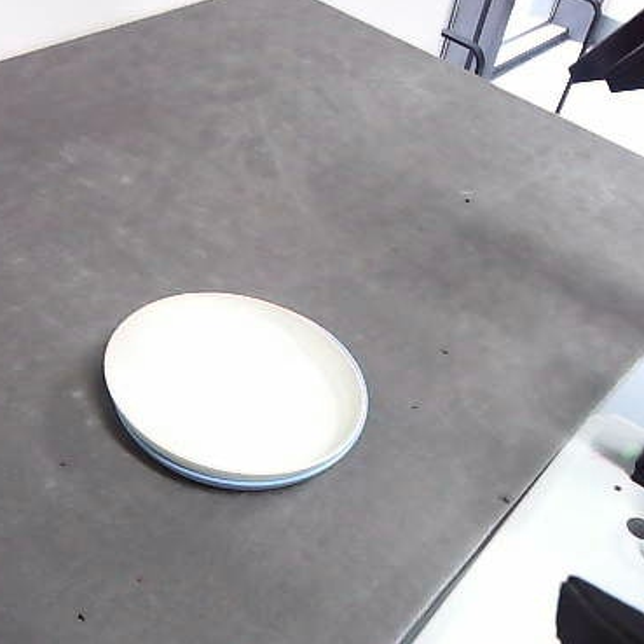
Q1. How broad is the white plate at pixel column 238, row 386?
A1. 20.0 cm

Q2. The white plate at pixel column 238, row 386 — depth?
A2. 63.3 cm

